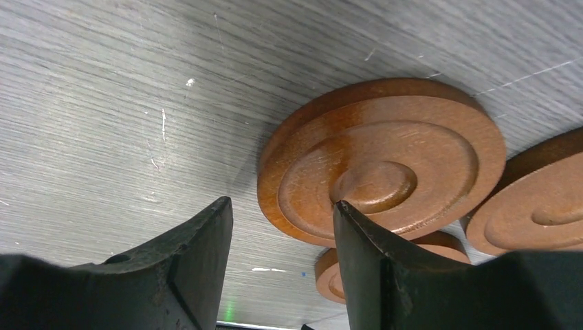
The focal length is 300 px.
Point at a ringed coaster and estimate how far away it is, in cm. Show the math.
Location: (391, 147)
Edges: (259, 173), (505, 148)
Span in pixels = sqrt((505 - 259)^2 + (173 - 148)^2) = 247 px
True span: about 10.2 cm
Depth = focal length * true span / span in pixels = 300 * 10.2 / 247 = 12.4 cm
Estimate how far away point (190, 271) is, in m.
0.085
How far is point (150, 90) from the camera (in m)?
0.108
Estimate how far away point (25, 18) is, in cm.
8.8
